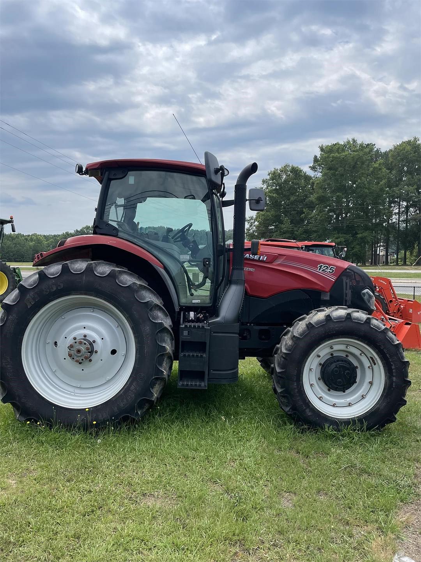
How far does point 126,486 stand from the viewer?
7.89 feet

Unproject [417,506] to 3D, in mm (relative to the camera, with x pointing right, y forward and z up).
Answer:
(1327, 2316, -1442)

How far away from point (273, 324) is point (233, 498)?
1908mm

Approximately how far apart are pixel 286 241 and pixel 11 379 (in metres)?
10.4

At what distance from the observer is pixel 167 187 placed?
134 inches

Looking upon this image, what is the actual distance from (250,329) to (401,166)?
48.2m

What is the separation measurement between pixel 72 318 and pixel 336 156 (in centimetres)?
4062

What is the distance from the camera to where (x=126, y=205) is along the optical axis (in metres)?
3.39

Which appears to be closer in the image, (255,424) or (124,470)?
(124,470)

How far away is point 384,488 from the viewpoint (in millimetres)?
2434

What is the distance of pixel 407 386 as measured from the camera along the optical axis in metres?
3.09

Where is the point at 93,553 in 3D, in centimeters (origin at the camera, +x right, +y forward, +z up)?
(-61, 188, -141)

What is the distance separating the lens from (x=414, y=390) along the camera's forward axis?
4359 mm

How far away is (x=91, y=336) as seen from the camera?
3.11m

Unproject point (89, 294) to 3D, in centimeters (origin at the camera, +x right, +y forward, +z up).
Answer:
(-101, 303, -11)

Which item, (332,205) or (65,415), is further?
(332,205)

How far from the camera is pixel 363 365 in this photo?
3.19 metres

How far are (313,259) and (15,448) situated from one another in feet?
10.3

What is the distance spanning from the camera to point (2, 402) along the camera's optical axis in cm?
301

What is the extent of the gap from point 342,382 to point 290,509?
1.24 metres

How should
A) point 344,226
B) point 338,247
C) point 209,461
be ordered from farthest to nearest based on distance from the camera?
point 344,226
point 338,247
point 209,461

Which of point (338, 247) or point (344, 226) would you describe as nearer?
point (338, 247)

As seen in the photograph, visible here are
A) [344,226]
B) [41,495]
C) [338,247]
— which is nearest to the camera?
[41,495]
